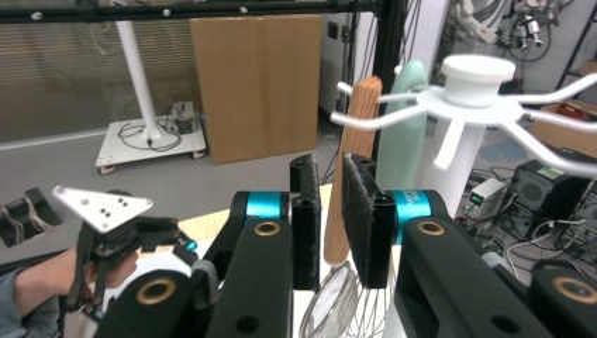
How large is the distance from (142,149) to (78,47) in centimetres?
82.9

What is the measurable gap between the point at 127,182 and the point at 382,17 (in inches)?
65.10

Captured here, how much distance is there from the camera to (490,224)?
1.508 meters

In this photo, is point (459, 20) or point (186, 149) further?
point (459, 20)

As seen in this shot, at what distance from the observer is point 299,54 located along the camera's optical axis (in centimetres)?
183.6

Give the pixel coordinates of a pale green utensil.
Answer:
[410, 123]

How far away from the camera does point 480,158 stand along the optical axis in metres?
2.144

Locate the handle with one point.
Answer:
[356, 142]

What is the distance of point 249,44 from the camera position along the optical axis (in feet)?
5.603

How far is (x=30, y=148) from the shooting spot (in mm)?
2174

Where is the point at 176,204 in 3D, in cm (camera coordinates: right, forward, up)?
(-66.7, 167.5, -20.1)

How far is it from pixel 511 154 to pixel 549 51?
42.84 inches

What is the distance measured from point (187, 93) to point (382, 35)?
166.4cm

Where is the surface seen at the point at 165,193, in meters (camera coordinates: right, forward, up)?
(-0.766, 1.759, -0.146)

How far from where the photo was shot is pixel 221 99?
181.1 centimetres

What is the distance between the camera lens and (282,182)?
186.1 centimetres

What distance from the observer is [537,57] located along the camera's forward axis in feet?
8.569

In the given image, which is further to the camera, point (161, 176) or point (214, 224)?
point (161, 176)

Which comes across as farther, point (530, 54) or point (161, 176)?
point (530, 54)
